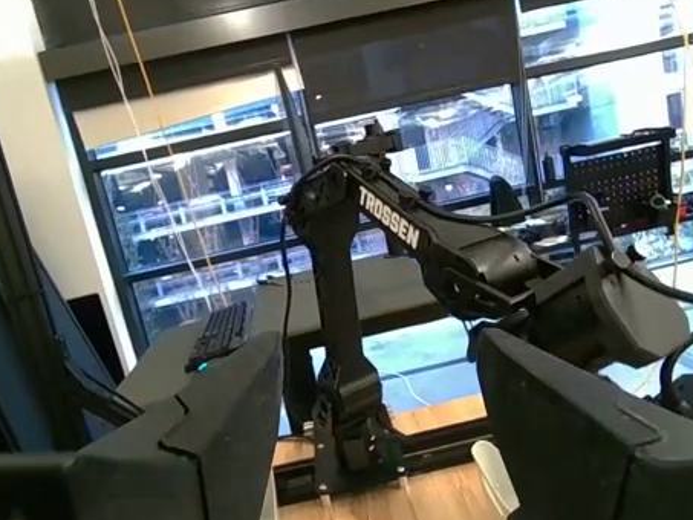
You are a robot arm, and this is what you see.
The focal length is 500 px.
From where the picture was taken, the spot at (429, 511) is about 0.60 m away.
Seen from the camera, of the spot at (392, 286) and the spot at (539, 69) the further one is the spot at (539, 69).
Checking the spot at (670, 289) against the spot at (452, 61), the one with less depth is the spot at (670, 289).
